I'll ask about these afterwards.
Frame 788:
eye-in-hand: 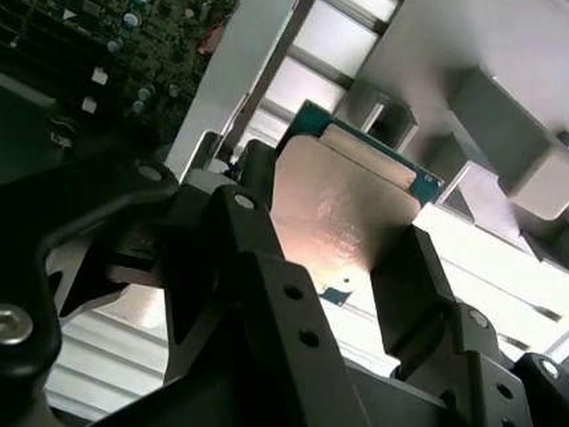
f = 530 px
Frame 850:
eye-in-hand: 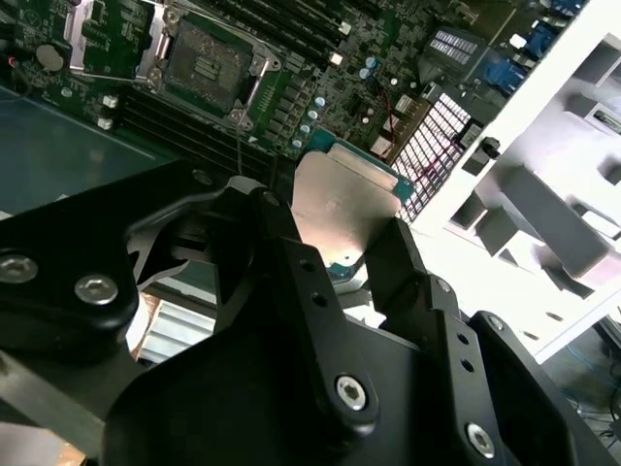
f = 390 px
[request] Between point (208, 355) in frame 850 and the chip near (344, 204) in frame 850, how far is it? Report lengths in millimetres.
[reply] 95
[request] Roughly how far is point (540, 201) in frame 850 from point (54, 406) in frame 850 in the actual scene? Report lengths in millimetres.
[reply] 357
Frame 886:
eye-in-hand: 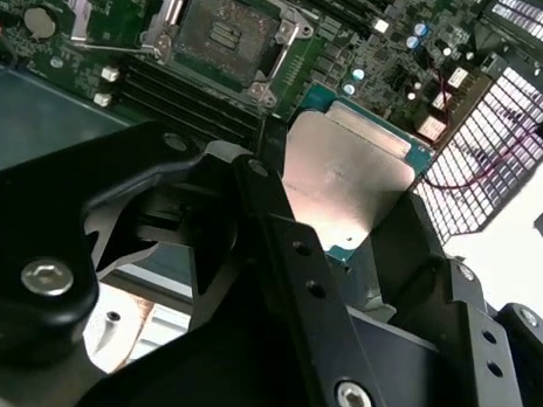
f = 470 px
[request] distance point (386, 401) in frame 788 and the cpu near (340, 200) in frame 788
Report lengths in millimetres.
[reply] 71
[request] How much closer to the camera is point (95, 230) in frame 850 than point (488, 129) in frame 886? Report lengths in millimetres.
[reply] 192
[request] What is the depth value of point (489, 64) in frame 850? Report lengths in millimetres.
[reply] 198
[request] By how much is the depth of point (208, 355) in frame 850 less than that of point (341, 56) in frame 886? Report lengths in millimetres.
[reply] 253
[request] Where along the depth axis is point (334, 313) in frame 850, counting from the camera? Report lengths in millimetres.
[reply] 77
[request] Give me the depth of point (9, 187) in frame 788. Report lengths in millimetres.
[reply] 85
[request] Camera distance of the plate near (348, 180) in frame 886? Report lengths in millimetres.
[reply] 146
